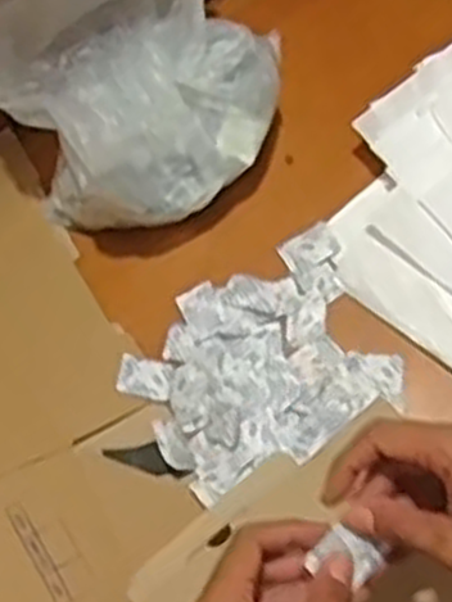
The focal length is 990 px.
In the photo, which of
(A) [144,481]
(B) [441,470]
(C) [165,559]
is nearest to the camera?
(B) [441,470]

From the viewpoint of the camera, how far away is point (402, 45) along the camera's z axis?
0.836m

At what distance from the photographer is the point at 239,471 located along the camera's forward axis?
26.83 inches

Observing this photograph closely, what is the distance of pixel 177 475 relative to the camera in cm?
69.9

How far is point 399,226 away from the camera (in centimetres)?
73.0

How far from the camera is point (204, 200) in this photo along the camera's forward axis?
29.68 inches

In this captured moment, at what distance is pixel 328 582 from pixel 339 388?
0.253m

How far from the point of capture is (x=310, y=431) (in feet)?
2.269

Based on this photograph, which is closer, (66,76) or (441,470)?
(441,470)

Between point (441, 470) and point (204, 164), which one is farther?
point (204, 164)

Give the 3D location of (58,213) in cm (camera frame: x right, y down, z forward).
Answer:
(-13.1, -6.7, 78.7)

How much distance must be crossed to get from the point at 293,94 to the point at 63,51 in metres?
0.216

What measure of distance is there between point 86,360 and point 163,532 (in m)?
0.193

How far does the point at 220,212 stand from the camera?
2.512ft

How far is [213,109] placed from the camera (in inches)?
29.08

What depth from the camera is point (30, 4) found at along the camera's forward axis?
0.687 m

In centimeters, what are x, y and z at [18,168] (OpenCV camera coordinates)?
(-16.8, -10.5, 82.1)

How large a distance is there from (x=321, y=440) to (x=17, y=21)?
35.2cm

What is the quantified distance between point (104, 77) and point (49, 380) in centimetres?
25.2

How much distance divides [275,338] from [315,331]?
1.17 inches

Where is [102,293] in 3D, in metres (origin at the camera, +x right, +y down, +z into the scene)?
(-0.095, -0.005, 0.768)

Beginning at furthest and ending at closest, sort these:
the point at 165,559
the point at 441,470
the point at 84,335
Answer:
1. the point at 84,335
2. the point at 165,559
3. the point at 441,470
